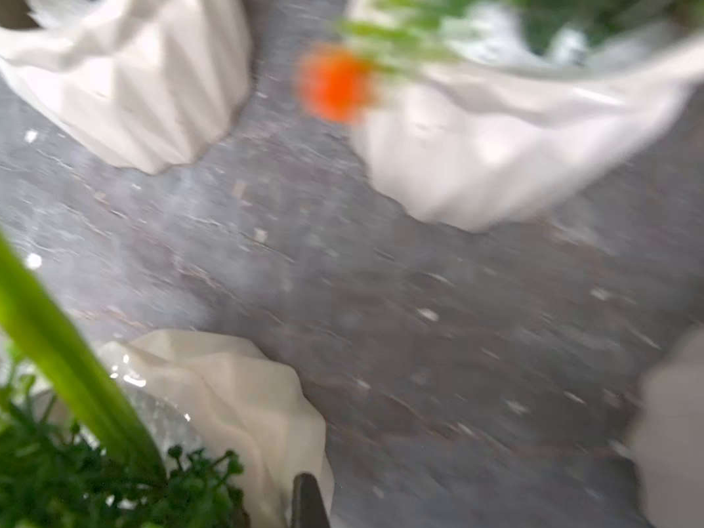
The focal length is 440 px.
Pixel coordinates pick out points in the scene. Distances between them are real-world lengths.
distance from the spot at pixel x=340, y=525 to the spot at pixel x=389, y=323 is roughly 0.070 m
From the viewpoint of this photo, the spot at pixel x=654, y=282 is 0.178 m away.
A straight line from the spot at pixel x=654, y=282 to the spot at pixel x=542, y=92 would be 0.103 m long.
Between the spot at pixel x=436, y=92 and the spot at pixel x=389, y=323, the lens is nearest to the spot at pixel x=436, y=92.
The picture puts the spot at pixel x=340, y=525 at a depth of 0.159 m.
